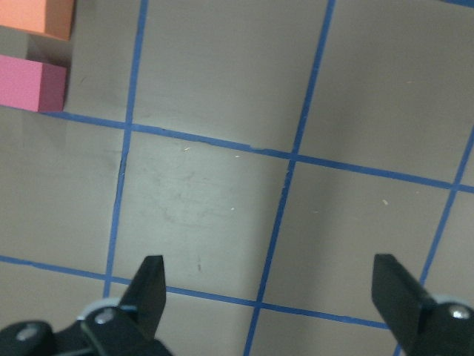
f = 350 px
Input: Please say if the orange block seen at column 45, row 18 is on the left or right of the tool. Return JSON.
Output: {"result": "left"}
Input: The orange block seen at column 45, row 18 is how far from the camera (centimeters)? Return JSON.
Output: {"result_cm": 40.9}
Input: you need to point at the orange block seen at column 45, row 18 - up or down in your camera picture? Return JSON.
Output: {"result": "up"}
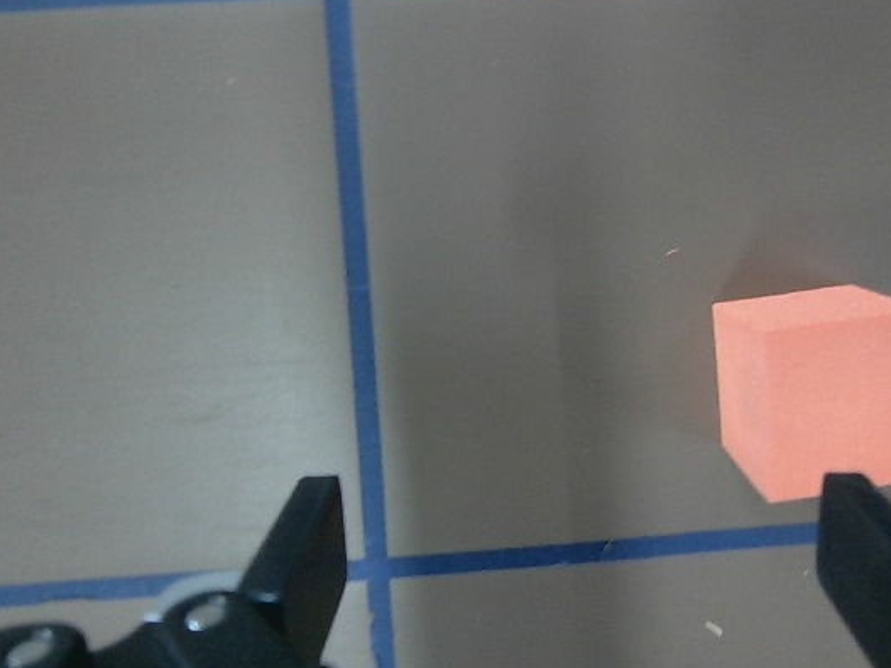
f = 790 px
Input: Please say if the orange block seen at column 819, row 366 is on the left or right of the tool. Return JSON.
Output: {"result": "right"}
Input: The orange block seen at column 819, row 366 is how far from the camera (centimeters)? Return JSON.
Output: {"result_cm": 27.7}
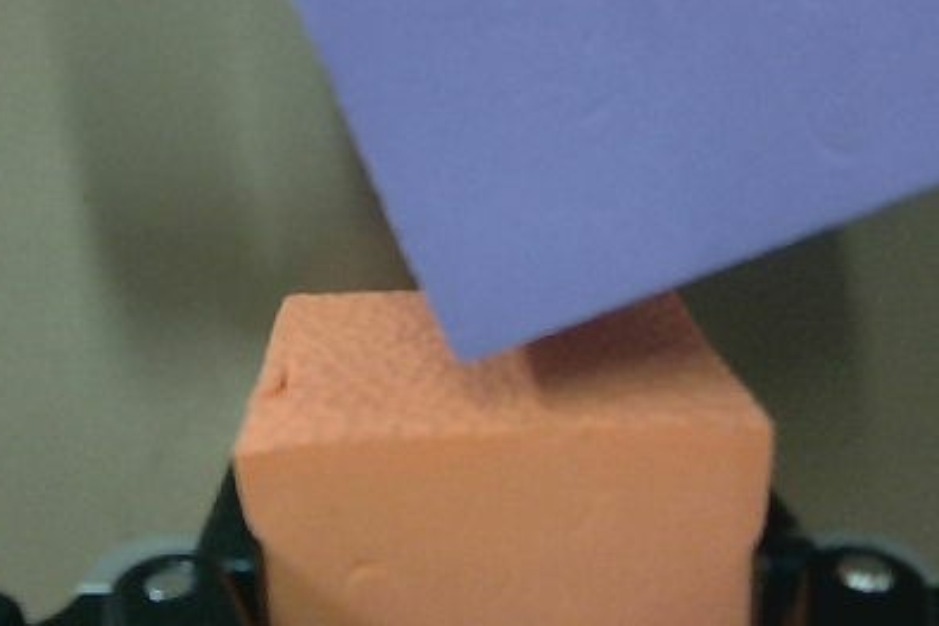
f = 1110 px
Input: The orange block seen at column 507, row 539 is how far from the camera (centimeters)? Return JSON.
Output: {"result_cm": 11.6}
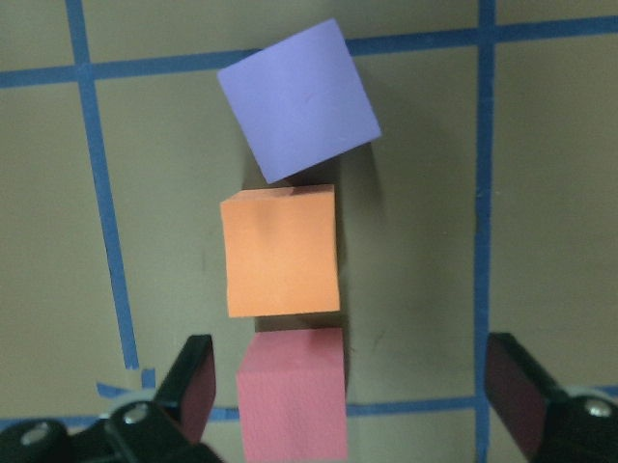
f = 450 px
Input: The orange block seen at column 277, row 229 is how far from the camera (centimeters)? Return JSON.
Output: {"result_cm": 22.7}
